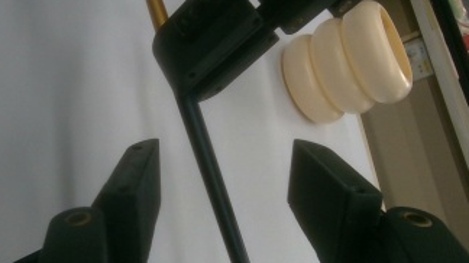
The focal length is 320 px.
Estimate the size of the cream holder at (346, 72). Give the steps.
Actual span ≈ 12.8 cm
Opposite edges: (291, 95), (400, 41)
Apparent span = √((400 − 291)² + (95 − 41)²) = 122 px
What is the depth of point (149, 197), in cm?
8.4
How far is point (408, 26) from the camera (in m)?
1.287
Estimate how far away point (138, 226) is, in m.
0.070
